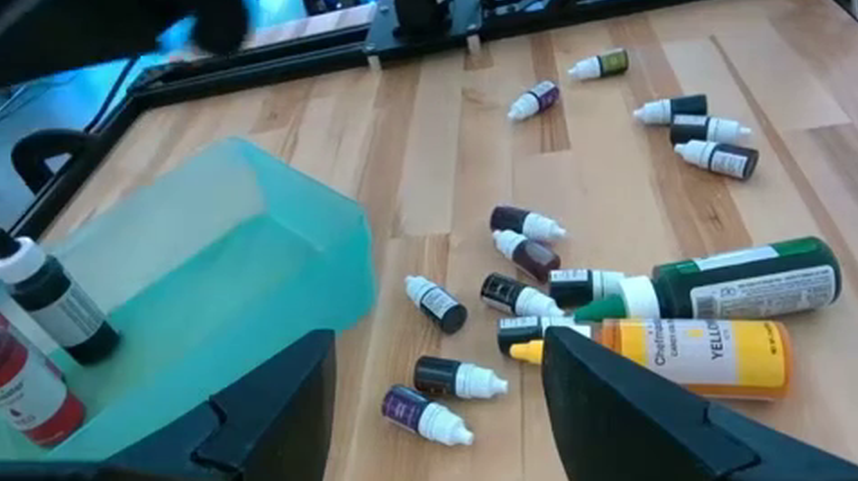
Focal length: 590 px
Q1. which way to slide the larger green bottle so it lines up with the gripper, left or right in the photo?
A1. Left

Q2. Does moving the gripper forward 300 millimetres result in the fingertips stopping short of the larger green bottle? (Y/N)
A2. N

